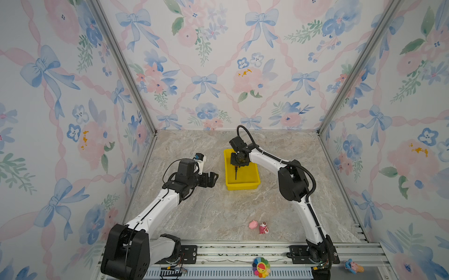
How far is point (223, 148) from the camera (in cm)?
113.5
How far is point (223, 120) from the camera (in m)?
1.195
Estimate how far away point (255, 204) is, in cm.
90.3
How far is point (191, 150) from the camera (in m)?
1.122
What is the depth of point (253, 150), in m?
0.756
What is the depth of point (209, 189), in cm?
95.1
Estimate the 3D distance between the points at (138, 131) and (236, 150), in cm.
63.8
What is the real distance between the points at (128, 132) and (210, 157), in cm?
47.8
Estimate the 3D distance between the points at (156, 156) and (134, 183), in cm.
19.8
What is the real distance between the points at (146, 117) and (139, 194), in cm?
49.7
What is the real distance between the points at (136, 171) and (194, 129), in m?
0.456
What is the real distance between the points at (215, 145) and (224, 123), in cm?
18.0
